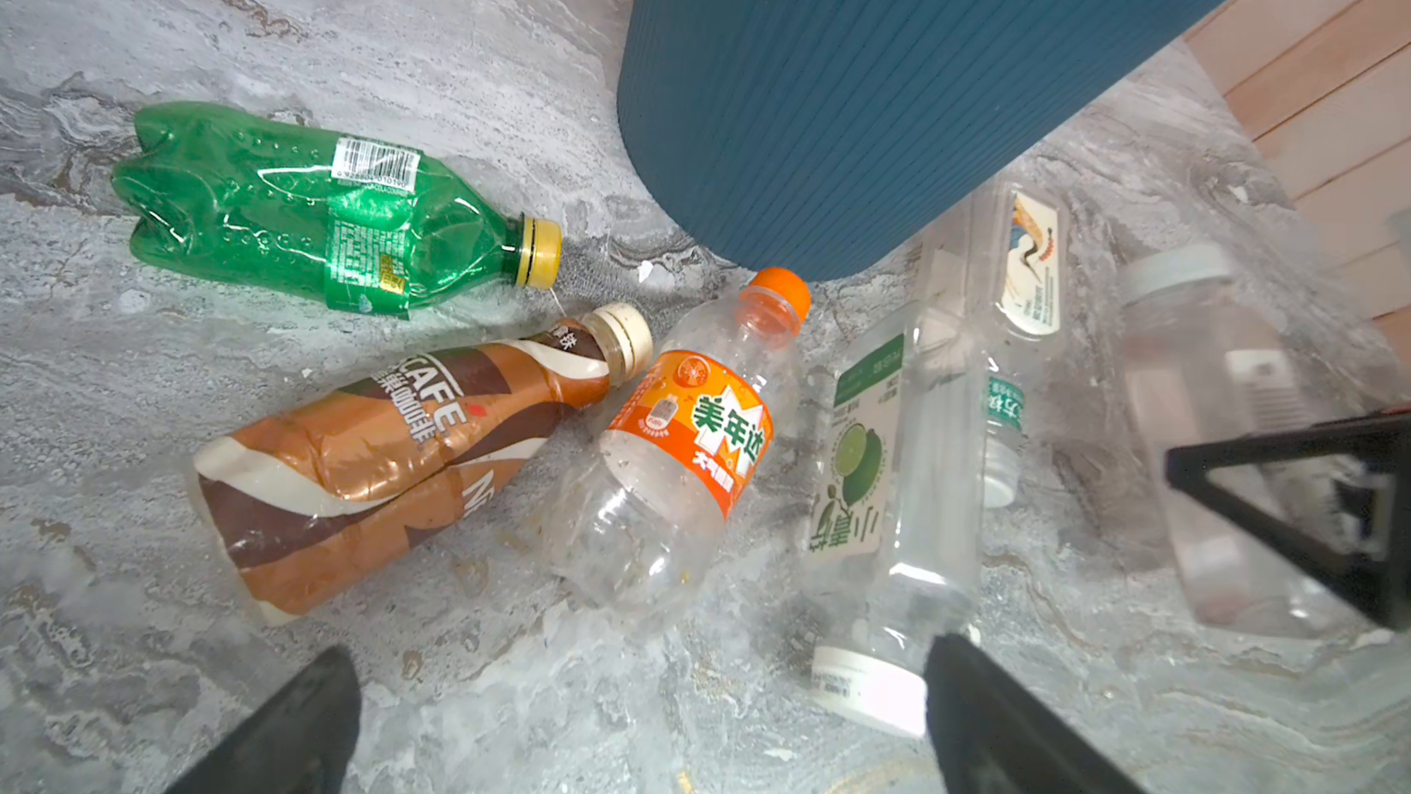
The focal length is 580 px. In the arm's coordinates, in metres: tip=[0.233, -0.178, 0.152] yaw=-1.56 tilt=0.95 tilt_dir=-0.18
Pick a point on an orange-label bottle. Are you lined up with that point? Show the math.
Orange-label bottle: at (696, 410)
Spot straight below the gripper: (540, 666)
Error right in the image: about 0.044 m
Error up in the image: about 0.077 m
Image right, in the arm's axes = (cos(yaw), sin(yaw)) = (cos(-1.56), sin(-1.56)) = (0.011, -1.000)
Image up, in the arm's axes = (-sin(yaw), cos(yaw)) = (1.000, 0.011)
Move = error right * image right + error up * image up = 0.044 * (0.011, -1.000) + 0.077 * (1.000, 0.011) = (0.077, -0.043) m
Goal = tip + move = (0.233, -0.178) + (0.077, -0.043) = (0.310, -0.221) m
Distance to move = sqrt(0.077^2 + (-0.043)^2) = 0.088 m
Lined up (within 0.02 m)? 0.088 >= 0.02, so no
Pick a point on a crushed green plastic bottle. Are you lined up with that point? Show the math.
Crushed green plastic bottle: at (301, 210)
Spot straight below the gripper: (540, 666)
Error right in the image: about -0.105 m
Error up in the image: about 0.147 m
Image right, in the arm's axes = (cos(yaw), sin(yaw)) = (cos(-1.56), sin(-1.56)) = (0.011, -1.000)
Image up, in the arm's axes = (-sin(yaw), cos(yaw)) = (1.000, 0.011)
Move = error right * image right + error up * image up = -0.105 * (0.011, -1.000) + 0.147 * (1.000, 0.011) = (0.146, 0.107) m
Goal = tip + move = (0.233, -0.178) + (0.146, 0.107) = (0.379, -0.071) m
Distance to move = sqrt(0.146^2 + 0.107^2) = 0.181 m
Lined up (within 0.02 m)? 0.181 >= 0.02, so no
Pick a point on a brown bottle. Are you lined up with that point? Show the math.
Brown bottle: at (335, 482)
Spot straight below the gripper: (540, 666)
Error right in the image: about -0.069 m
Error up in the image: about 0.047 m
Image right, in the arm's axes = (cos(yaw), sin(yaw)) = (cos(-1.56), sin(-1.56)) = (0.011, -1.000)
Image up, in the arm's axes = (-sin(yaw), cos(yaw)) = (1.000, 0.011)
Move = error right * image right + error up * image up = -0.069 * (0.011, -1.000) + 0.047 * (1.000, 0.011) = (0.046, 0.070) m
Goal = tip + move = (0.233, -0.178) + (0.046, 0.070) = (0.279, -0.108) m
Distance to move = sqrt(0.046^2 + 0.070^2) = 0.084 m
Lined up (within 0.02 m)? 0.084 >= 0.02, so no
